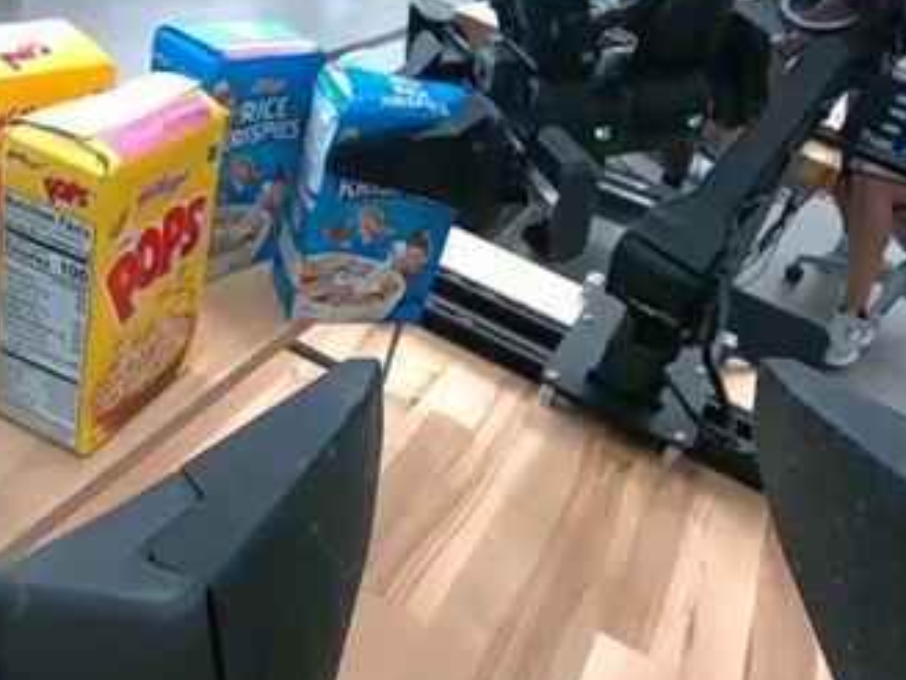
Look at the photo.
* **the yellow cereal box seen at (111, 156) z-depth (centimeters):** 28.7
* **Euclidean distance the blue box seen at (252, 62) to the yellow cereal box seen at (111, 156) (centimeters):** 13.0
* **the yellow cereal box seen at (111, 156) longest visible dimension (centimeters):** 13.4
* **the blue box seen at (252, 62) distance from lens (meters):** 0.404
